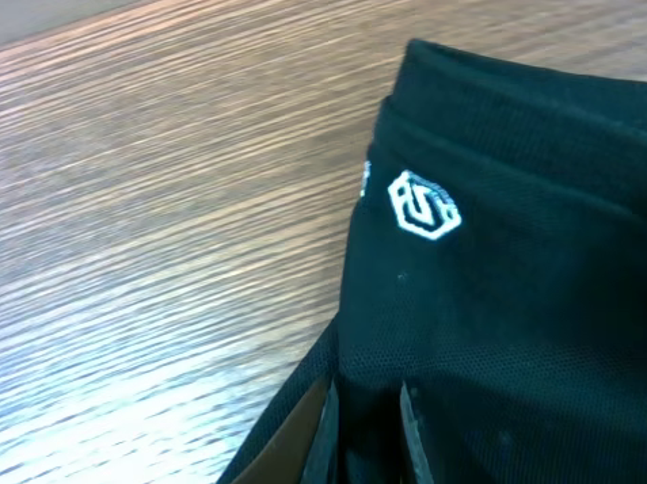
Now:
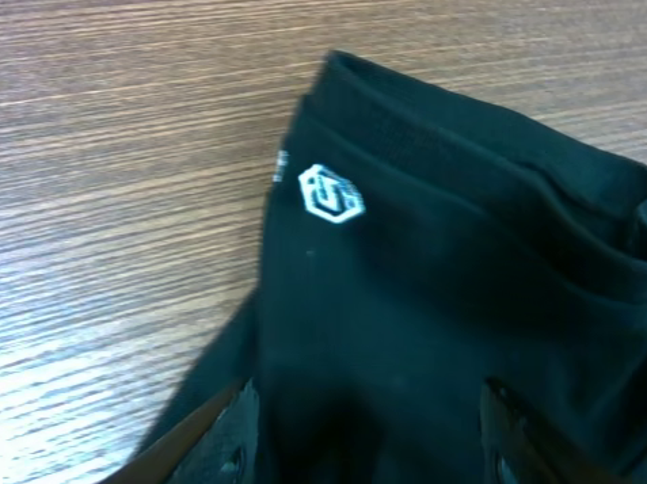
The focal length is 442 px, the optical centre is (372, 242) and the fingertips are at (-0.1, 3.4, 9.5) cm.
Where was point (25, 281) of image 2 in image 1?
[76, 334]
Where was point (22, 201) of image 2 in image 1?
[76, 255]
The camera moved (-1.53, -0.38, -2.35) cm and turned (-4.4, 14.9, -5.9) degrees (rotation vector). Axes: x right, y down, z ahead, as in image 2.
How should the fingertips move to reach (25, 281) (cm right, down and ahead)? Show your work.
Match in image 1: (76, 334)
Lens distortion: small
With the camera's turn undone = (76, 334) rotated by (4.4, -14.9, 5.9) degrees = (-135, 273)
Parallax in x = -135 - 25 = -160 px
Pixels from centre = -135 - 372 = -507 px
Depth = (focal length · move right - pixels from centre · move ahead) / parallax = (442 · (-1.53) - (-507) · (-2.35)) / (-160) = (-676.26 - 1191.45) / (-160) = -1867.71 / (-160) = 11.7 cm
Right of the camera = (x - centre x) · depth / focal length = (25 - 372) · 11.7 / 442 = -9.2 cm
Down from the camera = (y - centre y) · depth / focal length = (281 - 242) · 11.7 / 442 = 1.0 cm
From the fingertips = (right, down, depth) - fingertips = (-9.2, 1.0, 11.7) - (-0.1, 3.4, 9.5) = (-9.1, -2.4, 2.2) cm
Between the fingers? no
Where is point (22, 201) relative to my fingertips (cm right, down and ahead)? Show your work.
Match in image 1: (76, 255)
Lens distortion: small
With the camera's turn undone = (76, 255) rotated by (4.4, -14.9, 5.9) degrees = (-131, 174)
Parallax in x = -131 - 22 = -153 px
Pixels from centre = -131 - 372 = -503 px
Depth = (focal length · move right - pixels from centre · move ahead) / parallax = (442 · (-1.53) - (-503) · (-2.35)) / (-153) = (-676.26 - 1182.05) / (-153) = -1858.31 / (-153) = 12.1 cm
Right of the camera ≈ -9.7 cm
Down from the camera ≈ -1.2 cm
From the fingertips = (right, down, depth) - fingertips = (-9.7, -1.2, 12.1) - (-0.1, 3.4, 9.5) = (-9.6, -4.6, 2.6) cm
Between the fingers? no
